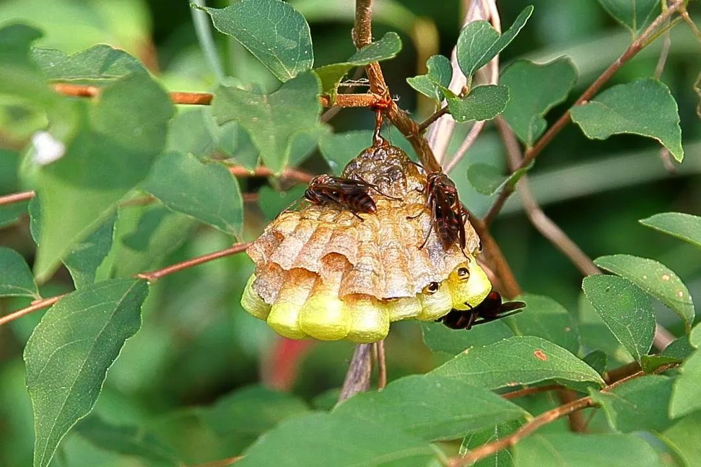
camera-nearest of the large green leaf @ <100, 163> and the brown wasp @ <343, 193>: the large green leaf
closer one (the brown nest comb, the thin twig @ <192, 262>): the brown nest comb
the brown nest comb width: 0.04 m
